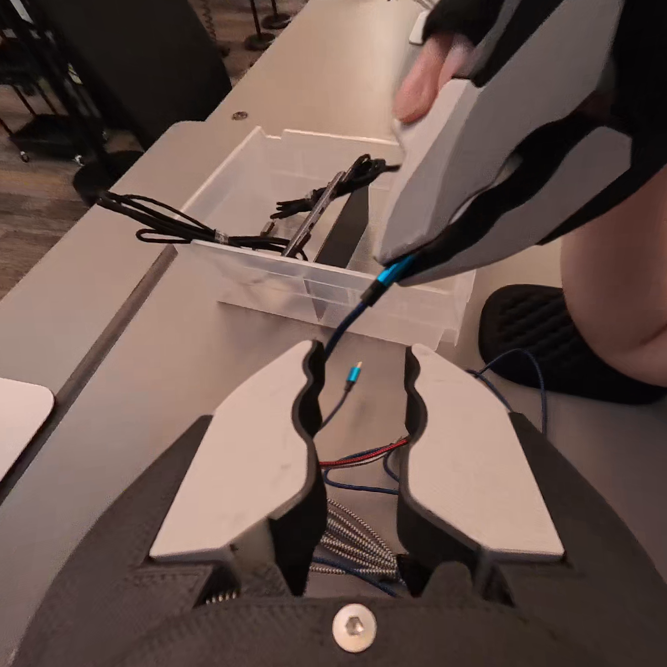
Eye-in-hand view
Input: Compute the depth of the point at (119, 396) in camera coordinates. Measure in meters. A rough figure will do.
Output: 0.39
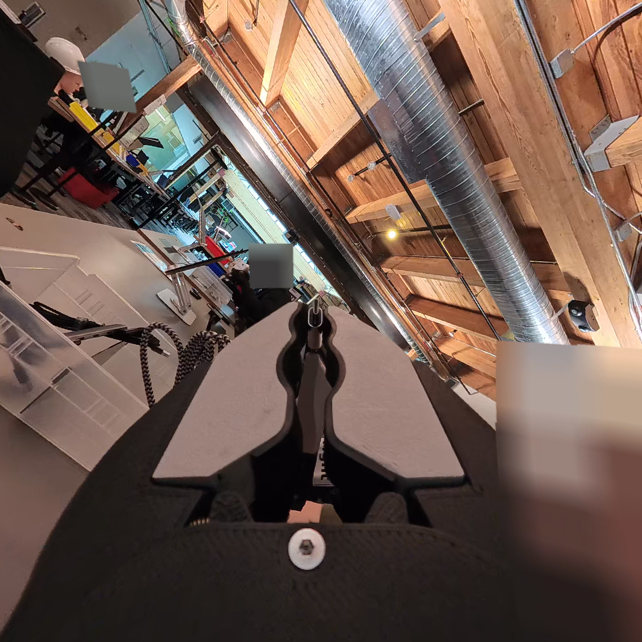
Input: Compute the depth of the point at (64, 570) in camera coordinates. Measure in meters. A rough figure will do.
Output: 0.05
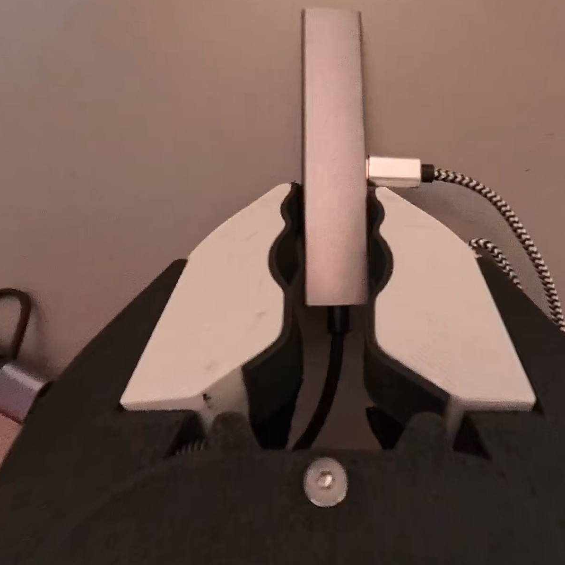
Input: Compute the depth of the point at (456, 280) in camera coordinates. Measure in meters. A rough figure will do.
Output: 0.08
